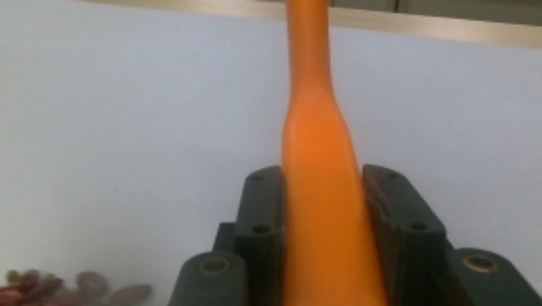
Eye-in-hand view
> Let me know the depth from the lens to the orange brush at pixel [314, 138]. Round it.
10cm
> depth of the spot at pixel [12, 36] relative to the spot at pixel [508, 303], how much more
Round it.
31cm
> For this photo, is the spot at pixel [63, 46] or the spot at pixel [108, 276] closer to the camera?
The spot at pixel [108, 276]
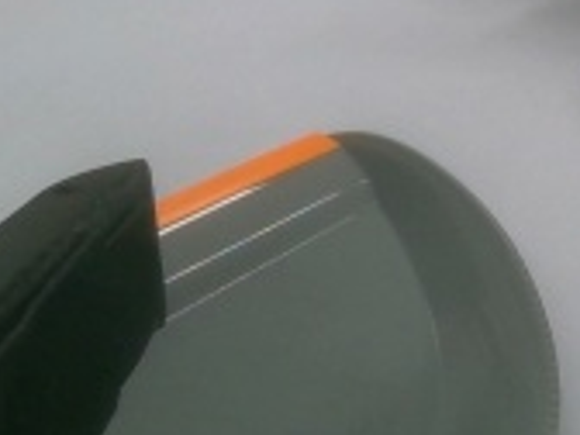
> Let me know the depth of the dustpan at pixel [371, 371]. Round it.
20cm
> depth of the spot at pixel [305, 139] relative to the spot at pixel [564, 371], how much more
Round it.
6cm
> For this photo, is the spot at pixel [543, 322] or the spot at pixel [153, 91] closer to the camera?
The spot at pixel [543, 322]
